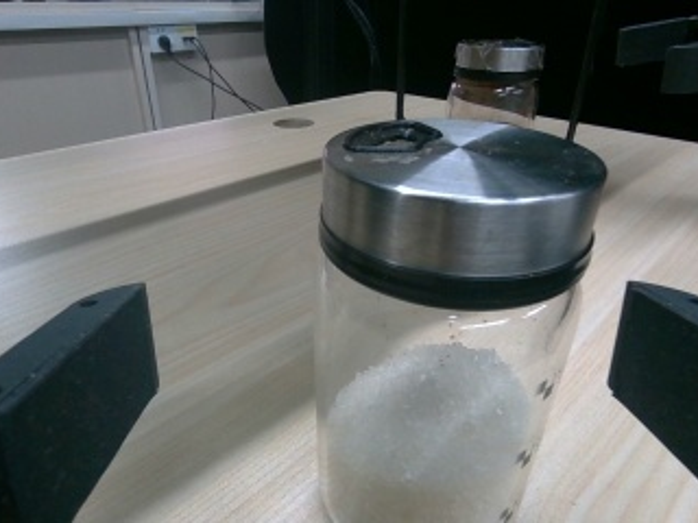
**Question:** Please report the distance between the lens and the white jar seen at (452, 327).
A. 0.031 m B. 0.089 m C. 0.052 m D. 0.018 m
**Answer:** B

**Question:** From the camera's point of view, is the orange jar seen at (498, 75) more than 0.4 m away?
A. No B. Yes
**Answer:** A

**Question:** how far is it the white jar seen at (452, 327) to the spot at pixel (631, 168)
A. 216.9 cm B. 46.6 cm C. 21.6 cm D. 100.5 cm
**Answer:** B

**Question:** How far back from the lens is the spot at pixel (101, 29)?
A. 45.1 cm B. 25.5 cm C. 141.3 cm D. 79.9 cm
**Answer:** C

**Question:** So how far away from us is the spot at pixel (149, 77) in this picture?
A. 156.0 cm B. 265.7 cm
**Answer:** A

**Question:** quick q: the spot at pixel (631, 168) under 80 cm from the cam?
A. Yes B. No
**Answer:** A

